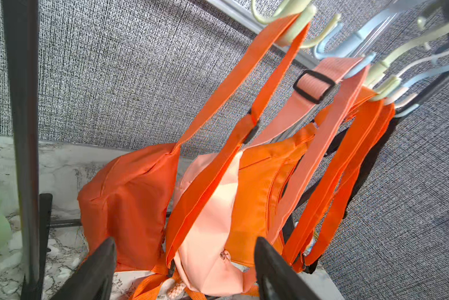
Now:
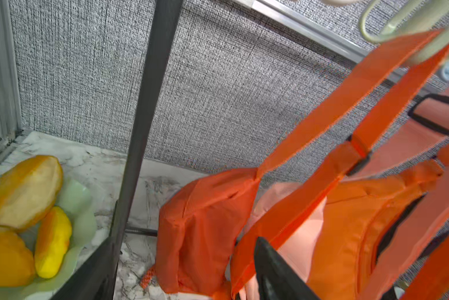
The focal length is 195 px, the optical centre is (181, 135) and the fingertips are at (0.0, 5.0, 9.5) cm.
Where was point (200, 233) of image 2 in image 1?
[127, 211]
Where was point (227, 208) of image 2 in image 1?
[147, 183]
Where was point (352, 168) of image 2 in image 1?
[246, 137]
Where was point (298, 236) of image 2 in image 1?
[217, 199]
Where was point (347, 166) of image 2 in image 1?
[243, 136]
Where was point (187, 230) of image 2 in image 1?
[111, 209]
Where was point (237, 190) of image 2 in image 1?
[153, 165]
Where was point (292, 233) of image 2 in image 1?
[209, 198]
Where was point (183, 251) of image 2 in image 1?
[113, 231]
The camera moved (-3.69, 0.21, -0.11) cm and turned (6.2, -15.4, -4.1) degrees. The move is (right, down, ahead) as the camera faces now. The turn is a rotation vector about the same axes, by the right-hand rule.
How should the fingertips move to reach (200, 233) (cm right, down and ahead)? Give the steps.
Same point in image 1: (127, 211)
Lens distortion: small
With the camera's turn undone = (127, 211) rotated by (-6.2, 15.4, 4.1) degrees = (173, 230)
Shift in x = 173 - 200 = -27 px
Pixels from centre = 173 - 181 = -8 px
Depth = (focal length * move right - pixels from centre * move ahead) / shift = (195 * (-3.69) - (-8) * (-0.11)) / (-27) = (-719.55 - 0.88) / (-27) = -720.43 / (-27) = 26.7 cm
Right of the camera ~ 2.5 cm
Down from the camera ~ 12.6 cm
Offset = (right, down, depth) - fingertips = (2.5, 12.6, 26.7) - (0.0, 5.0, 9.5) = (2.5, 7.6, 17.2) cm
Between the fingers? no
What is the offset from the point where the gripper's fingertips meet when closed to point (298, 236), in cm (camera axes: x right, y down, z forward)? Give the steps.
Same point in image 1: (217, 199)
Lens distortion: small
With the camera's turn undone = (217, 199) rotated by (-6.2, 15.4, 4.1) degrees = (272, 236)
Shift in x = 272 - 298 = -26 px
Pixels from centre = 272 - 181 = 91 px
Depth = (focal length * move right - pixels from centre * move ahead) / shift = (195 * (-3.69) - 91 * (-0.11)) / (-26) = (-719.55 - (-10.01)) / (-26) = -709.54 / (-26) = 27.3 cm
Right of the camera ~ 16.3 cm
Down from the camera ~ 13.2 cm
Offset = (right, down, depth) - fingertips = (16.3, 13.2, 27.3) - (0.0, 5.0, 9.5) = (16.3, 8.2, 17.8) cm
Between the fingers? no
